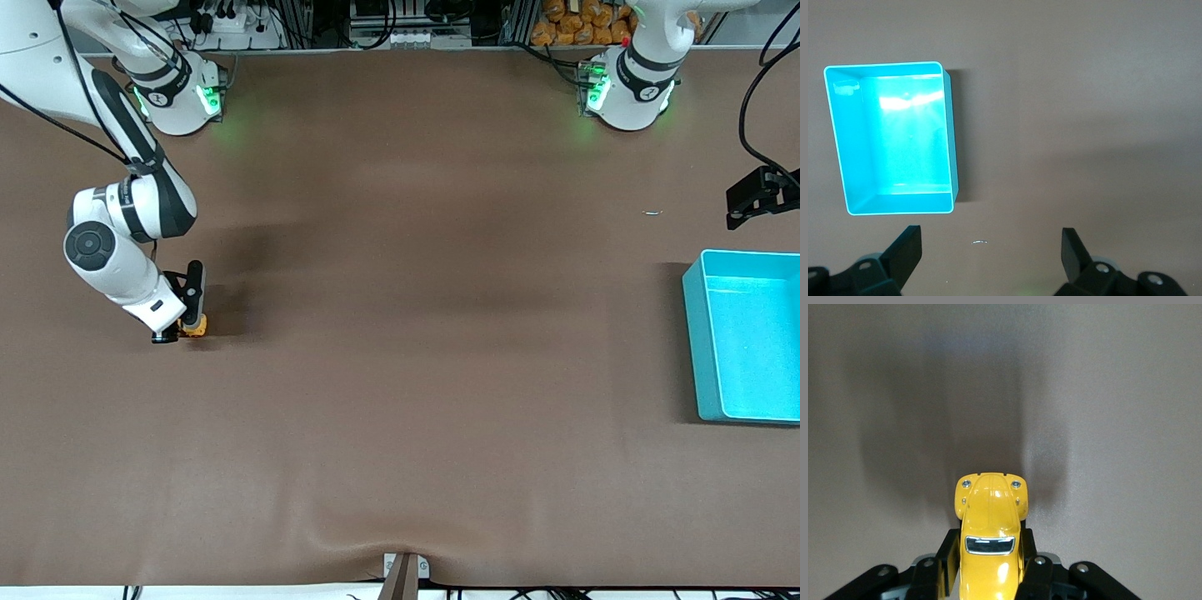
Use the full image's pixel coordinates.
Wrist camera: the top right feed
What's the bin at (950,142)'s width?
256 mm

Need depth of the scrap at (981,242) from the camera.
654 mm

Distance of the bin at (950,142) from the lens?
565 mm

